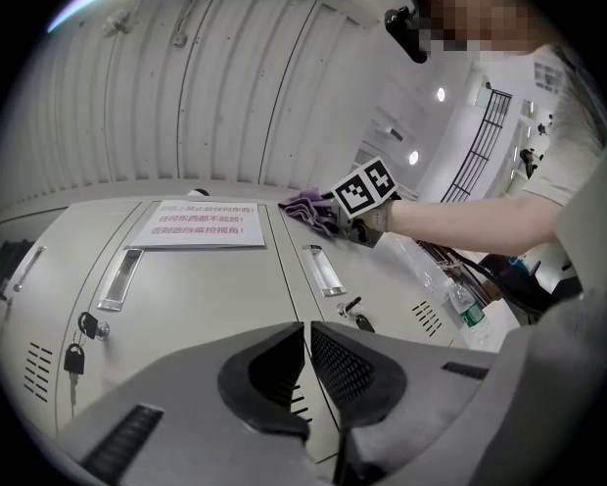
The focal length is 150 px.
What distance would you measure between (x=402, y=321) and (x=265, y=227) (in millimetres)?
293

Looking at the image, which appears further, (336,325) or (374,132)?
(374,132)

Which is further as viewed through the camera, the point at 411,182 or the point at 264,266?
the point at 411,182

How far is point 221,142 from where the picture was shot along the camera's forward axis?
100.9cm

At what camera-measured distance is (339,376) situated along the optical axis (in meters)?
0.07

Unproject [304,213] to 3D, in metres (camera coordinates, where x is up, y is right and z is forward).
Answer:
(0.069, 0.003, 0.335)

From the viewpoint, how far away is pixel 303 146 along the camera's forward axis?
1237mm

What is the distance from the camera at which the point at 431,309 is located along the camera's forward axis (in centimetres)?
23.2

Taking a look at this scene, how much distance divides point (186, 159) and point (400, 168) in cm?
536.4

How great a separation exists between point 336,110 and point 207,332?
1519mm

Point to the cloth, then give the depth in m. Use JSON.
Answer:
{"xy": [311, 210], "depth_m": 0.332}

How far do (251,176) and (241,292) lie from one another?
1.38 m

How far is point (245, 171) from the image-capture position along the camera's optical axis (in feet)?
4.07

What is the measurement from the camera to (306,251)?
0.862 ft

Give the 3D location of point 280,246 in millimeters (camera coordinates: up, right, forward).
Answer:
(-6, -40, 252)

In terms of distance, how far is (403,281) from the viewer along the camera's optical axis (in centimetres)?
27.6

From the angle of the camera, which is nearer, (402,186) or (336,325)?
(336,325)

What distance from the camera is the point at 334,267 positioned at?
0.25 meters
